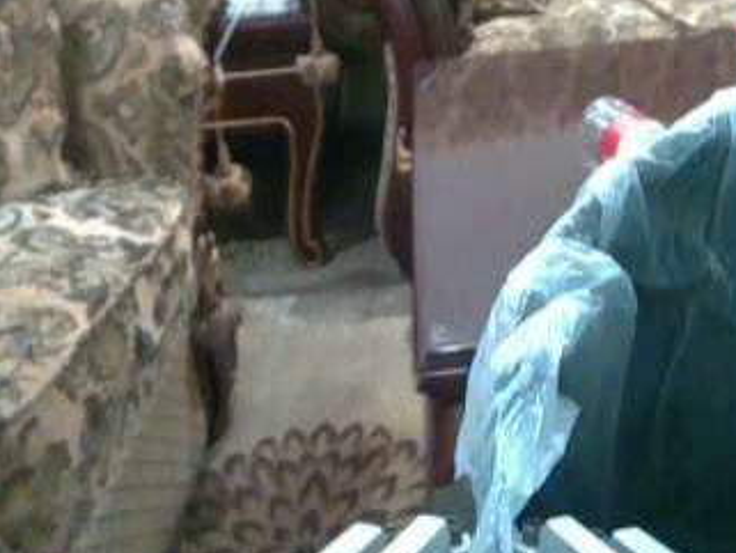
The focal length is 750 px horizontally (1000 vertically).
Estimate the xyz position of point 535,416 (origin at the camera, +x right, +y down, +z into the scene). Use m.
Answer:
(0.039, 0.024, 0.172)

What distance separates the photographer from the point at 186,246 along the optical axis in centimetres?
110.5

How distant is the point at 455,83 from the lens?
1152mm

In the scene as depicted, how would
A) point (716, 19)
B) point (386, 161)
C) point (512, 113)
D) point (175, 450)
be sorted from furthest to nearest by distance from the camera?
point (386, 161) → point (716, 19) → point (175, 450) → point (512, 113)

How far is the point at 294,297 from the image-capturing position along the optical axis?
6.045ft

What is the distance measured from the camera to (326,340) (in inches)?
66.01

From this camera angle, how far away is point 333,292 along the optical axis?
72.19 inches

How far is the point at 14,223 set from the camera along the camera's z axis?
3.390ft

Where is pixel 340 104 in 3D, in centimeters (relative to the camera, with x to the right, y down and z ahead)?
(-6.3, -31.5, 181.6)

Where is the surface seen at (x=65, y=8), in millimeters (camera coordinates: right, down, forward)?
(-470, -317, 1210)

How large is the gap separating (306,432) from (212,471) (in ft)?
0.577

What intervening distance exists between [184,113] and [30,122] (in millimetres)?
219

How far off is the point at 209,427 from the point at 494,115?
0.701 meters

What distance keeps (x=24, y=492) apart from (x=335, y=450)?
696 mm

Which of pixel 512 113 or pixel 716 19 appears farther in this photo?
pixel 716 19

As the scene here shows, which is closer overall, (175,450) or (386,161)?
(175,450)

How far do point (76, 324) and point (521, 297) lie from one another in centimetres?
73.5

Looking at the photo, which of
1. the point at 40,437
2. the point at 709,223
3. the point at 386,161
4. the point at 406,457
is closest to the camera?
the point at 709,223

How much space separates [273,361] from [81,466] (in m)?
0.845

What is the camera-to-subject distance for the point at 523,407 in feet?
0.573

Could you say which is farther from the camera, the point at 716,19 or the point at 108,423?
the point at 716,19

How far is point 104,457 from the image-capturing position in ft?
2.770

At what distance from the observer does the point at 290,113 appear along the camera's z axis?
1829mm
